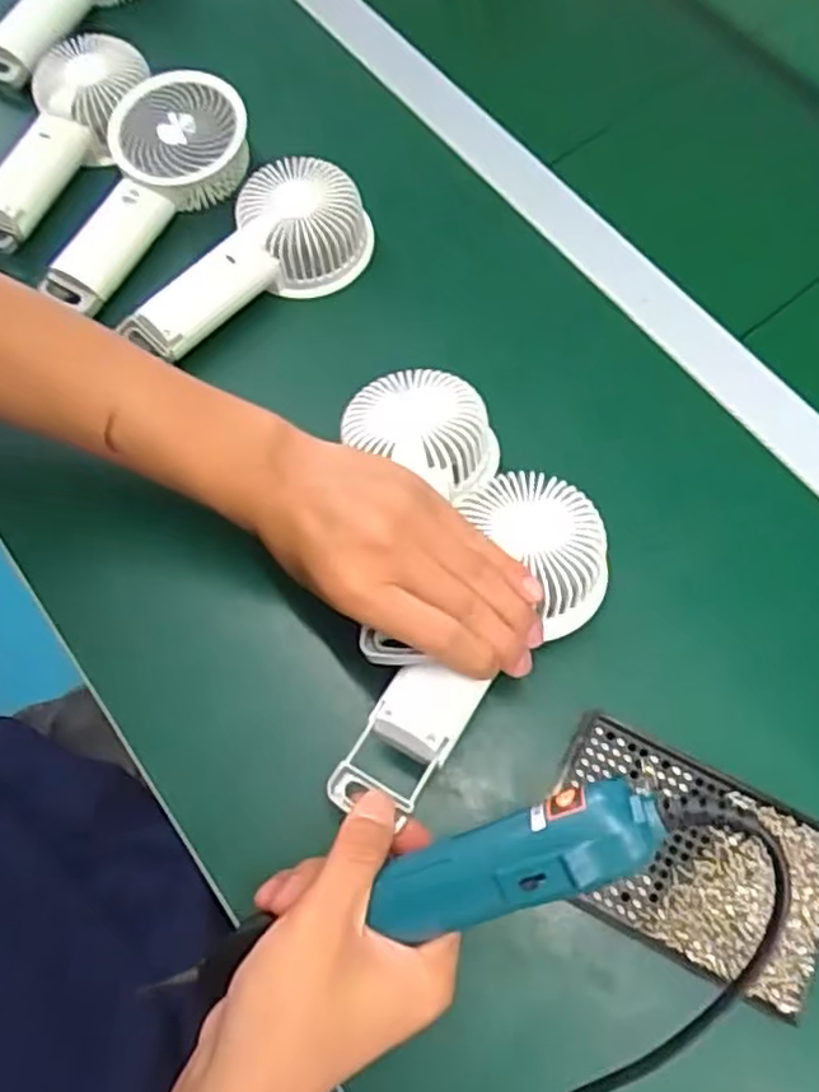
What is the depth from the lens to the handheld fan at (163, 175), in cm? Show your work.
Opposite edges: (199, 71), (92, 317)
Actual span parallel to the image plane ≈ 17.7 cm
Span in pixels = √((199 - 92)² + (317 - 71)²) = 268 px
Focal length ≈ 780 px
Depth = focal length · actual span / span in pixels = 780 · 17.7 / 268 = 51.5 cm
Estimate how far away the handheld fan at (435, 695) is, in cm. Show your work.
Opposite edges: (562, 480), (407, 814)
Actual span parallel to the image plane ≈ 18.0 cm
Span in pixels = √((562 - 407)² + (814 - 480)²) = 368 px
Depth = focal length · actual span / span in pixels = 780 · 18.0 / 368 = 38.2 cm
